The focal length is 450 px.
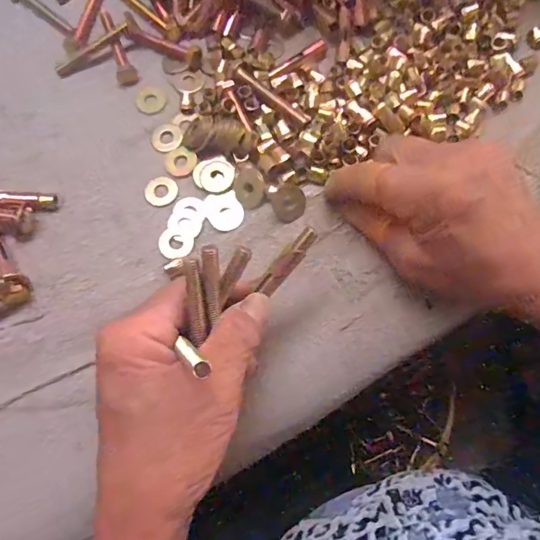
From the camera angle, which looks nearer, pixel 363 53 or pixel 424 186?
pixel 424 186

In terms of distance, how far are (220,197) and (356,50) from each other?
0.449ft

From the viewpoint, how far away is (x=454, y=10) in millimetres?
297

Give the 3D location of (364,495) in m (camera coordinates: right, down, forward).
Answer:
(0.066, 0.158, 0.316)

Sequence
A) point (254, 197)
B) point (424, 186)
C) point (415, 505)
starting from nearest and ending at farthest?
point (424, 186), point (254, 197), point (415, 505)

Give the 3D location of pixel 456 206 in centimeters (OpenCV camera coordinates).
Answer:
(8.6, -2.9, 21.1)

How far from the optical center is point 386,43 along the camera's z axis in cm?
30.0

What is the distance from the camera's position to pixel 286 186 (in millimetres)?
269

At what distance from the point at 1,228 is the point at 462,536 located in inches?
12.90

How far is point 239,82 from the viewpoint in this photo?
290 millimetres

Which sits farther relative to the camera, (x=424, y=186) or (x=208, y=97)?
(x=208, y=97)

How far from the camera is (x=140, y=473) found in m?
0.170

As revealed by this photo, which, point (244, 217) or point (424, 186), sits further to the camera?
point (244, 217)

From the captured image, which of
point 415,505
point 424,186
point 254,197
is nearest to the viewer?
point 424,186

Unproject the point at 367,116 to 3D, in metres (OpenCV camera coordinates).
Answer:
(0.059, -0.093, 0.277)

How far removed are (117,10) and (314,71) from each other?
149 mm

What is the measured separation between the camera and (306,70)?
0.300 m

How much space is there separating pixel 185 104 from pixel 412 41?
153mm

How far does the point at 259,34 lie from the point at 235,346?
0.230 m

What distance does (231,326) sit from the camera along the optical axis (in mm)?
196

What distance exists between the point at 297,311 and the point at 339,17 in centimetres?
20.9

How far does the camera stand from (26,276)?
0.258 metres

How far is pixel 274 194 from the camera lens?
0.880 feet
